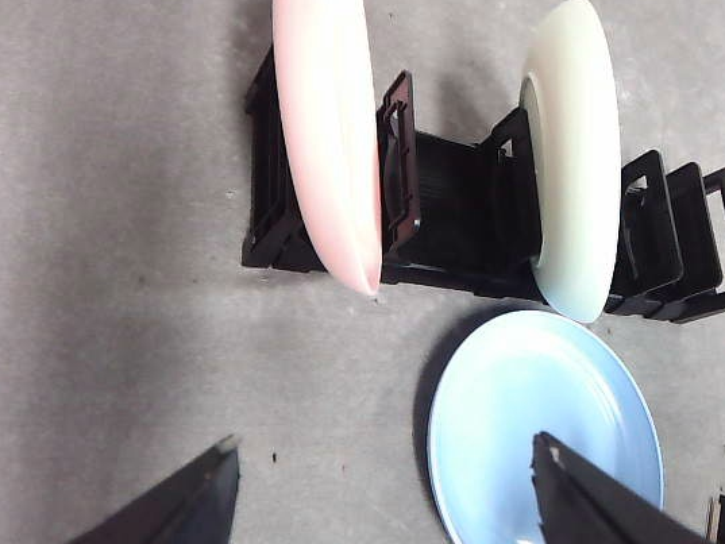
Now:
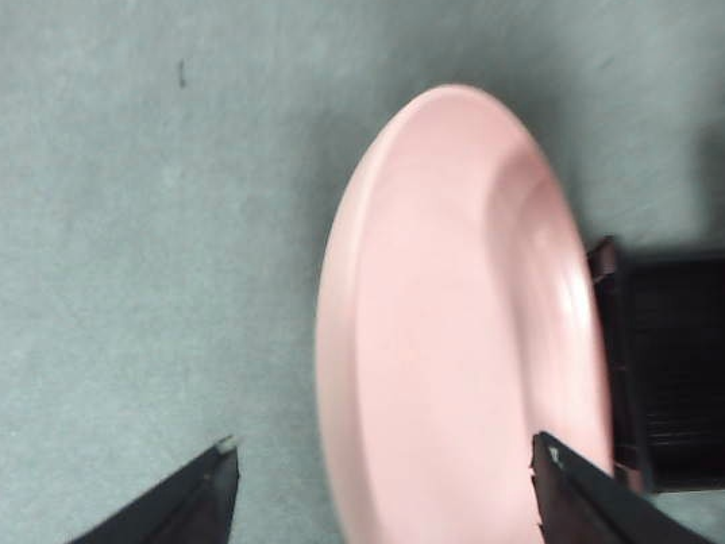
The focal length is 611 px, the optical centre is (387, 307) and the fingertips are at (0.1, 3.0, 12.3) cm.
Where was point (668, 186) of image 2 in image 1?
[423, 102]
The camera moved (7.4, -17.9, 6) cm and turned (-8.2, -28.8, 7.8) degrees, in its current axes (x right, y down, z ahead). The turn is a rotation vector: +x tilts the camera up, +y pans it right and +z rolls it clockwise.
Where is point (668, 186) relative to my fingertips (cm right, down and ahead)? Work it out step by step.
Same point in image 1: (423, 102)
Lens distortion: small
Corrected for the turn = (423, 102) rotated by (8.2, 28.8, -7.8) degrees = (741, -77)
Shift in y = -77 - 186 = -263 px
Pixels from centre = -77 - 307 = -384 px
Depth = (focal length × move down - pixels from centre × move ahead) / shift = (611 × (-17.9) - (-384) × 6) / (-263) = (-10936.9 - (-2304)) / (-263) = -8632.9 / (-263) = 32.8 cm
Right of the camera ≈ 14.9 cm
Down from the camera ≈ -6.4 cm
Offset = (right, down, depth) - fingertips = (14.9, -6.4, 32.8) - (0.1, 3.0, 12.3) = (14.8, -9.4, 20.5) cm
Would closing now pinch that exact spot? no
